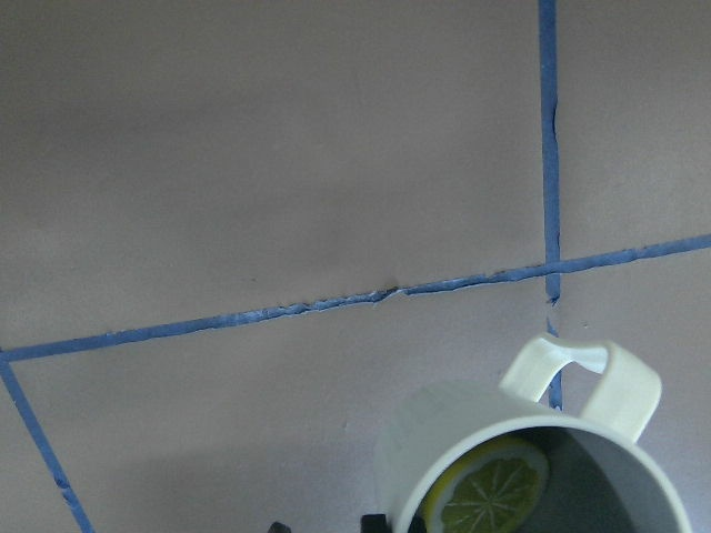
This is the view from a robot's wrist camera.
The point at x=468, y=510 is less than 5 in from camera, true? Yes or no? no
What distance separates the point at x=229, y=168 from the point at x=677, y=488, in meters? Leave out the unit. 0.451
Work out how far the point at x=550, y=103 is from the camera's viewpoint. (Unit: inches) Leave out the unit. 12.5
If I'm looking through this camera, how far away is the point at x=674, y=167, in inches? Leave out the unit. 13.2
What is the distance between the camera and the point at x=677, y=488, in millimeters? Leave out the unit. 442
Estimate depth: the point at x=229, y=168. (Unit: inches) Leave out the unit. 12.8
